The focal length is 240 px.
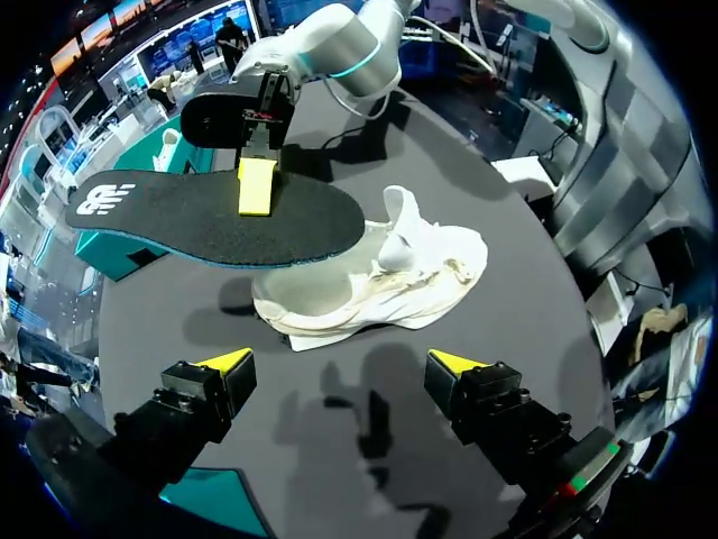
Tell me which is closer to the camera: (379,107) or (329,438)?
(329,438)

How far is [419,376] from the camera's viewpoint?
260 millimetres

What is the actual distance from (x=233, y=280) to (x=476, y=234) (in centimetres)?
35.3

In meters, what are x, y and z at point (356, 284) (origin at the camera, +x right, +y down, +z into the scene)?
(0.004, 0.014, 0.220)

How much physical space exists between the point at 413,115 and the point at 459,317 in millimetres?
527

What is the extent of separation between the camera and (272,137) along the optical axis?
0.186 meters

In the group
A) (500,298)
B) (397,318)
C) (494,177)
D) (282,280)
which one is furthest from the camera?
(494,177)

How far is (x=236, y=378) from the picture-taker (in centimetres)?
7.7

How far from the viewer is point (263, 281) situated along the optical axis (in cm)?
20.7

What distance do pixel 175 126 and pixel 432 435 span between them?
0.835m

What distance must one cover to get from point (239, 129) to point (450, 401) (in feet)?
0.843

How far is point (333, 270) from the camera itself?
243mm

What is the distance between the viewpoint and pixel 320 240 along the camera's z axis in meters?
0.159

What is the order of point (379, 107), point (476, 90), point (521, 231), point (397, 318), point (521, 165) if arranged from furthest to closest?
point (476, 90), point (521, 165), point (379, 107), point (521, 231), point (397, 318)

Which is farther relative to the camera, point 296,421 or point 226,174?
point 296,421

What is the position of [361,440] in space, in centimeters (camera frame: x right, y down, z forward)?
(1.2, 20.3, 22.8)

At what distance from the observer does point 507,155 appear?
1.516m

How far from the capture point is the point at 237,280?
0.334 metres

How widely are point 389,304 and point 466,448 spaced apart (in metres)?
0.219

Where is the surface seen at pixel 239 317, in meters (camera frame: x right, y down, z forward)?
(-0.160, 0.068, 0.307)

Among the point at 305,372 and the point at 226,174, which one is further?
the point at 305,372

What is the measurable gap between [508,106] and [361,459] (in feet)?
9.042

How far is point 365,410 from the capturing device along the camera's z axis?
0.808ft
